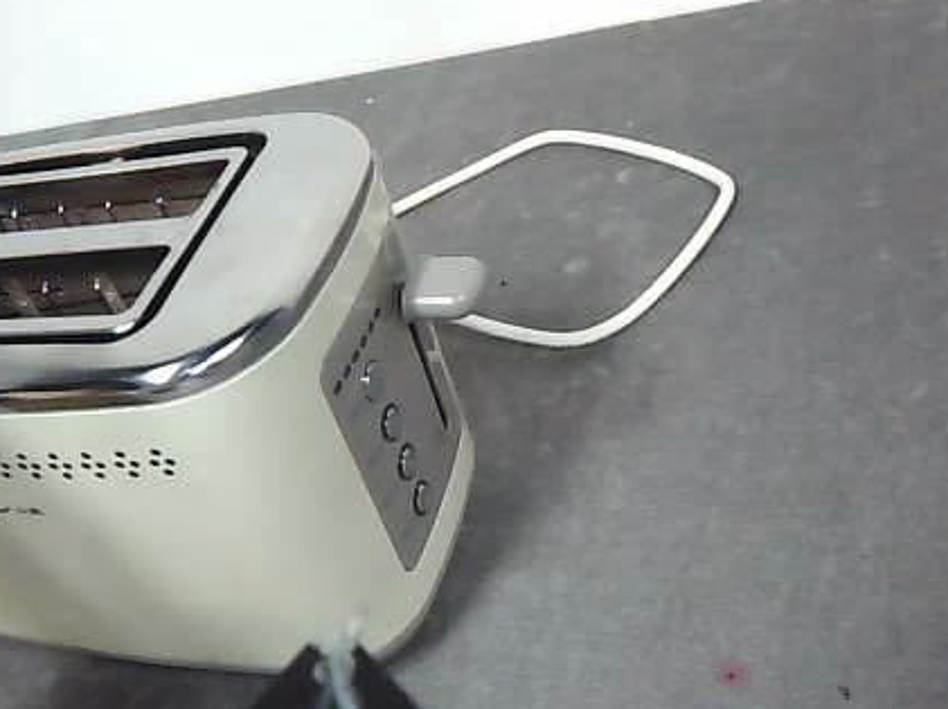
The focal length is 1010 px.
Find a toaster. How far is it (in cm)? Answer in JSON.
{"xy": [97, 413], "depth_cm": 30.8}
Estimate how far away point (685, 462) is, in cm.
44.5
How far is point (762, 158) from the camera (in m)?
0.577
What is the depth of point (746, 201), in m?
0.555
